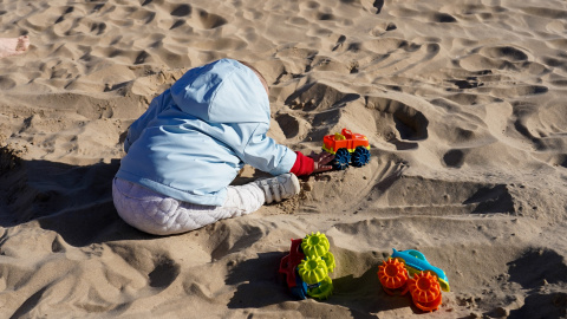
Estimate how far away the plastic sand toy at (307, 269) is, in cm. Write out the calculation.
Endpoints: (317, 231), (317, 299)
True size ≈ 28.3 cm
Size in the image = 299 - 231 = 68 px
Focal length ≈ 560 px
Distance = focal length · true size / size in the image = 560 · 28.3 / 68 = 233.1 cm
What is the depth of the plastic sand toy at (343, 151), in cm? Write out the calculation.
Endpoints: (322, 148), (369, 148)
True size ≈ 28.6 cm
Size in the image = 369 - 322 = 47 px
Distance = focal length · true size / size in the image = 560 · 28.6 / 47 = 340.8 cm
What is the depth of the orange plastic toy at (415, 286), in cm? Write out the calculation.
Endpoints: (378, 266), (441, 301)
True size ≈ 28.6 cm
Size in the image = √((441 - 378)² + (301 - 266)²) = 72 px
Distance = focal length · true size / size in the image = 560 · 28.6 / 72 = 222.4 cm
